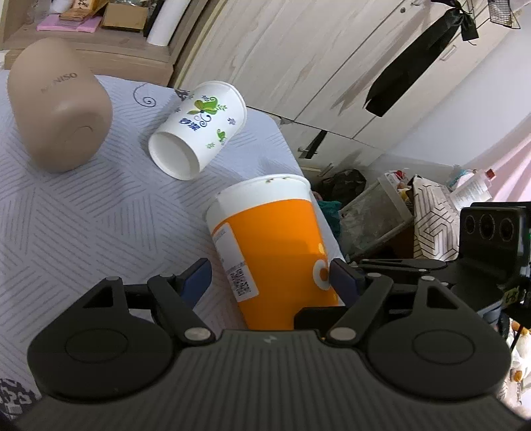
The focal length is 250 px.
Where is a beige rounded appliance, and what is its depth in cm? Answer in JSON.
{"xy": [82, 108], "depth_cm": 11.4}
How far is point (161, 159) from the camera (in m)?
0.199
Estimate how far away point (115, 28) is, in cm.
41.6
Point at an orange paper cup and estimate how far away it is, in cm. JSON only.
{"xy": [262, 222], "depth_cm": 14.7}
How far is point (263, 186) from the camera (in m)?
0.151
